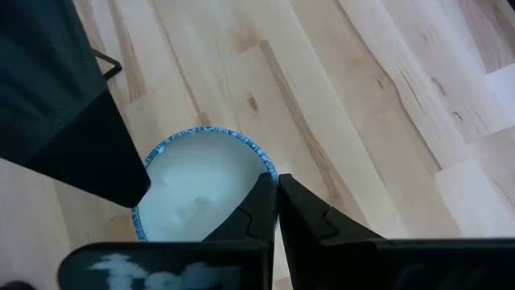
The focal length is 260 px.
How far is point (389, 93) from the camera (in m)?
0.281
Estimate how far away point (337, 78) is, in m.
0.297
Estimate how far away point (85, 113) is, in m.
0.068
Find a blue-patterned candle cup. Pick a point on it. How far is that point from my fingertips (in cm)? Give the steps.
Where the fingertips would meet: pixel (281, 188), depth ~ 10.9 cm
Blue-patterned candle cup: pixel (206, 164), depth ~ 11.3 cm
Forward = object depth - fingertip depth = 11.3 - 10.9 = 0.4 cm
Right of the fingertips ~ -3.2 cm
Down from the fingertips ~ -1.0 cm
Distance = sqrt(forward**2 + right**2 + down**2) = sqrt(0.4**2 + (-3.2)**2 + (-1.0)**2) = 3.4 cm
